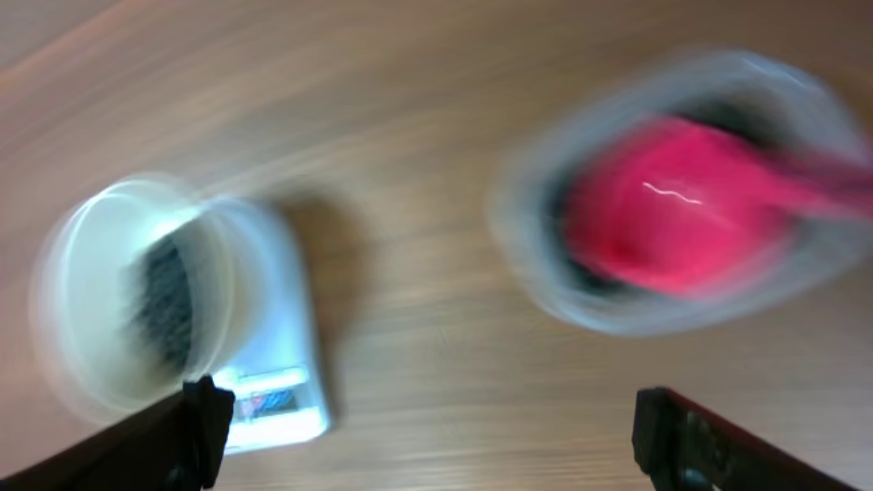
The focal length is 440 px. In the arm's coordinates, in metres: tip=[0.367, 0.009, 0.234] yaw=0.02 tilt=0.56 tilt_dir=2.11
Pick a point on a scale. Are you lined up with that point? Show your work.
Scale: at (270, 375)
Where the gripper would land: (531, 309)
Error right in the image ≈ -0.215 m
Error up in the image ≈ -0.062 m
Image right, in the arm's axes = (cos(yaw), sin(yaw)) = (cos(0.02), sin(0.02)) = (1.000, 0.020)
Image up, in the arm's axes = (-sin(yaw), cos(yaw)) = (-0.020, 1.000)
Move = error right × image right + error up × image up = -0.215 × (1.000, 0.020) + (-0.062) × (-0.020, 1.000) = (-0.214, -0.066) m
Goal = tip + move = (0.367, 0.009) + (-0.214, -0.066) = (0.153, -0.057) m
Distance to move = √((-0.214)² + (-0.066)²) = 0.224 m
Lined up (within 0.02 m)? 0.224 ≥ 0.02, so no
